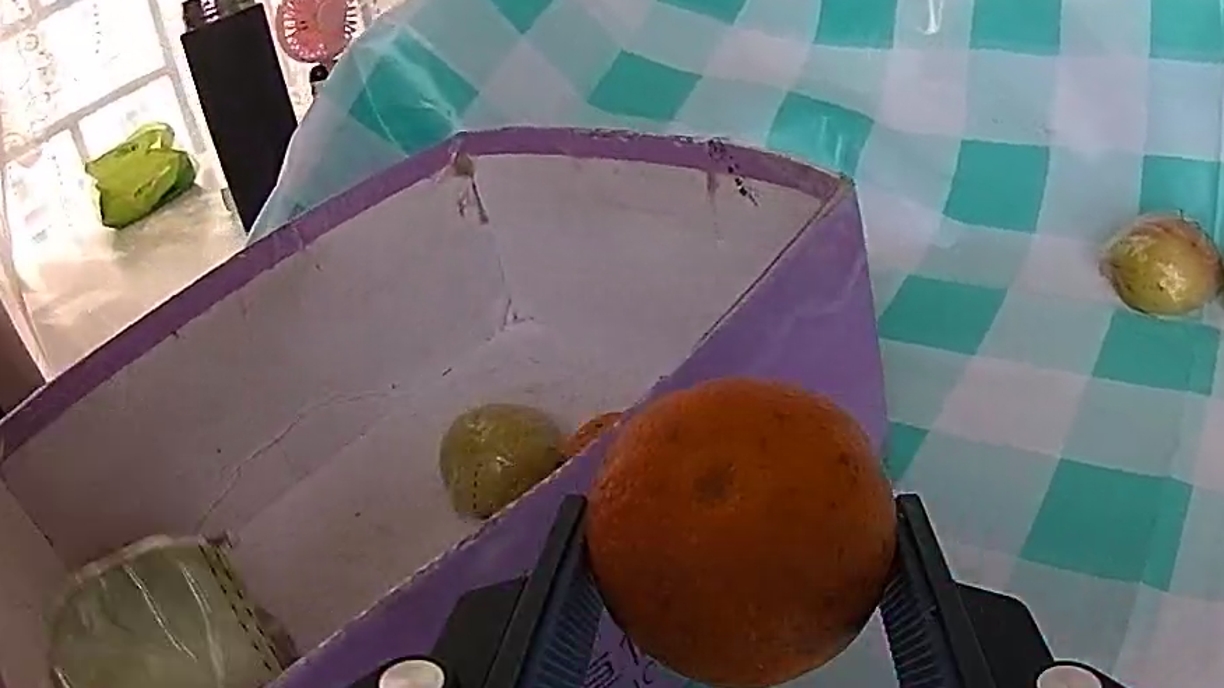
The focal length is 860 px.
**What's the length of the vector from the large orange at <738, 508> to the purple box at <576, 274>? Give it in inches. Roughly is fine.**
14

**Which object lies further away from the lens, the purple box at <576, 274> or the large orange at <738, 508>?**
purple box

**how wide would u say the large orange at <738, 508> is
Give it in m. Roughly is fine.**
0.04

